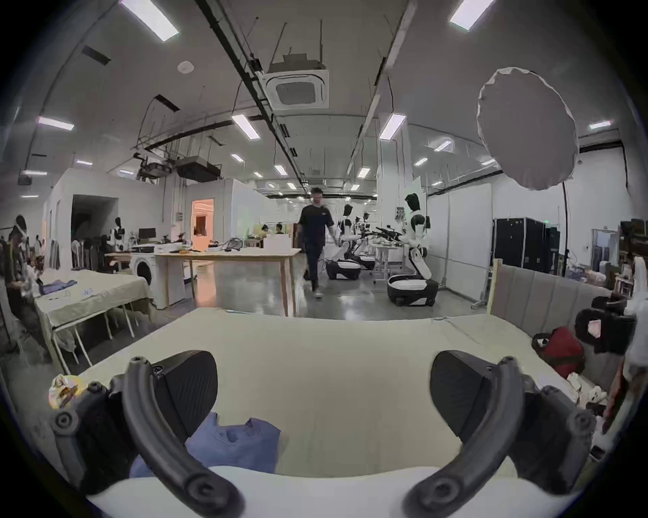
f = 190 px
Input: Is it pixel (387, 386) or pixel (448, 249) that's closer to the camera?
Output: pixel (387, 386)
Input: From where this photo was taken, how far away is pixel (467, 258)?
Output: 269.5cm
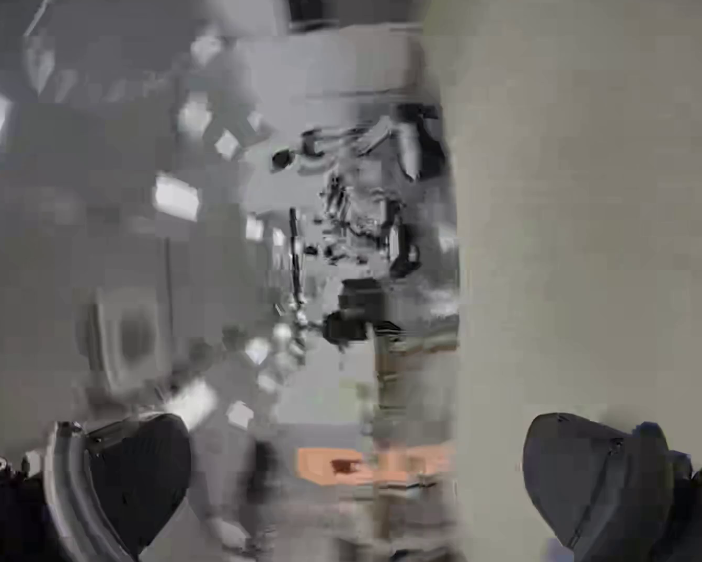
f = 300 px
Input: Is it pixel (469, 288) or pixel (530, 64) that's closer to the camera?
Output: pixel (530, 64)
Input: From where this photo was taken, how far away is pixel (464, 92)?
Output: 81.3cm
